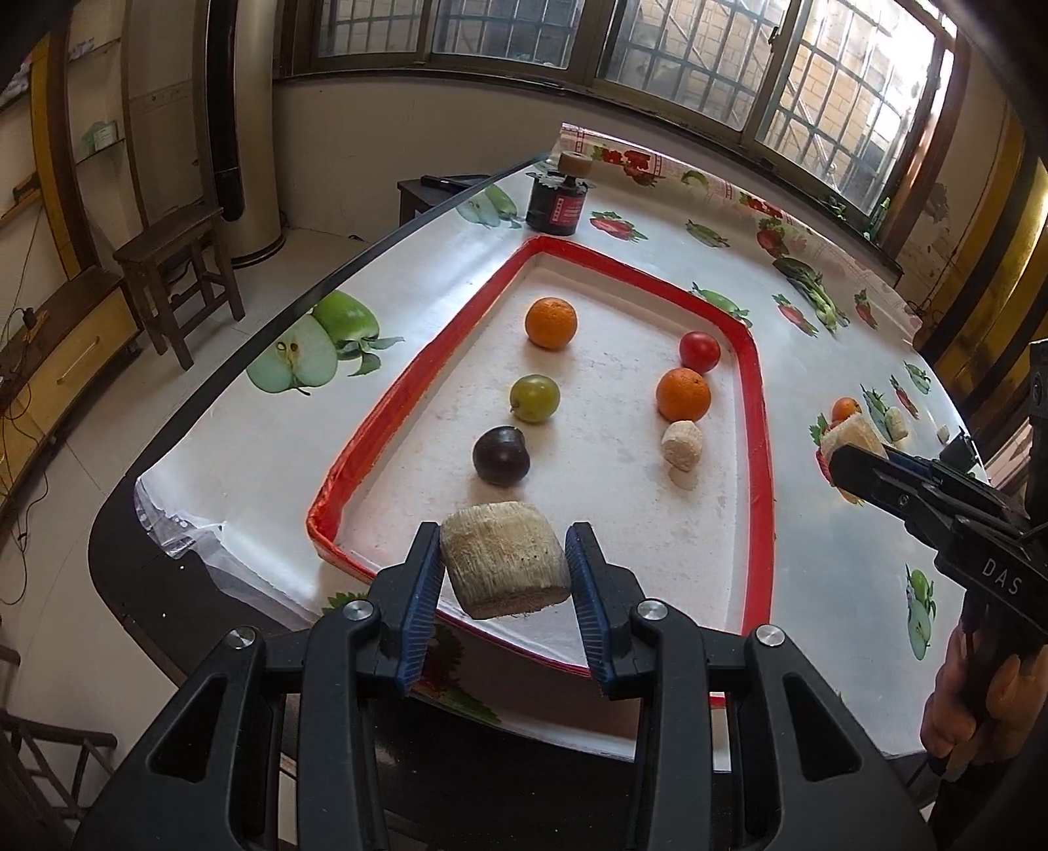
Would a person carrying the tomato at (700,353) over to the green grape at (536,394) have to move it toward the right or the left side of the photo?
left

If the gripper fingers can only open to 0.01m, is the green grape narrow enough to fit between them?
no

